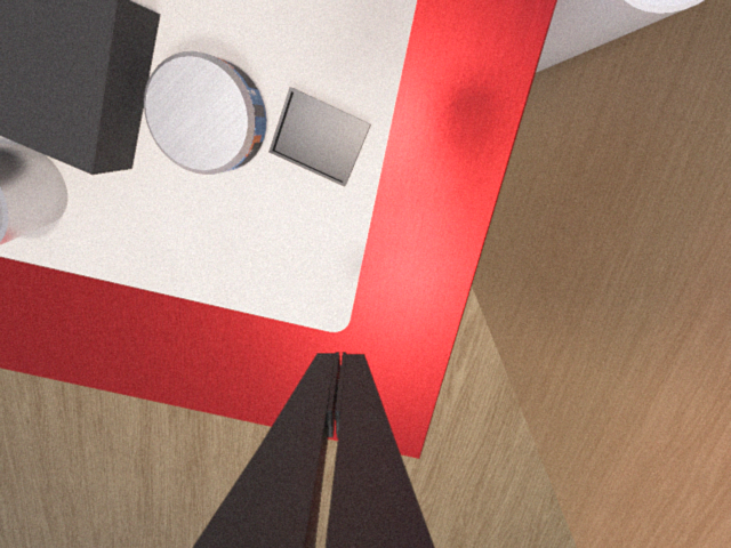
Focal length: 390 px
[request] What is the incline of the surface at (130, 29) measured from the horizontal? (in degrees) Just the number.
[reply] 90
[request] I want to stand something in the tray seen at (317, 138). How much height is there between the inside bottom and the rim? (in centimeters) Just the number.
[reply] 0.8
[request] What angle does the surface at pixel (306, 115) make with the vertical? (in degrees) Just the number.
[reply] 90
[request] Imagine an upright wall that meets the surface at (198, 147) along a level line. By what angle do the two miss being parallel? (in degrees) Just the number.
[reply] 90
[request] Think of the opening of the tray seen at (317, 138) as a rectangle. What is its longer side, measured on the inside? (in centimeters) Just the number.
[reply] 6.2
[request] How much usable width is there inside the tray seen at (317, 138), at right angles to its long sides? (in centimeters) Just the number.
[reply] 4.7
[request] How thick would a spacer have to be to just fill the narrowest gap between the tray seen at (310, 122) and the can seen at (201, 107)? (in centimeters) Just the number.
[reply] 0.8
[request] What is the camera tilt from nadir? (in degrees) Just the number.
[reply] 21
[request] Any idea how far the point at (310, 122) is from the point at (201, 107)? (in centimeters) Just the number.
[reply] 8.0
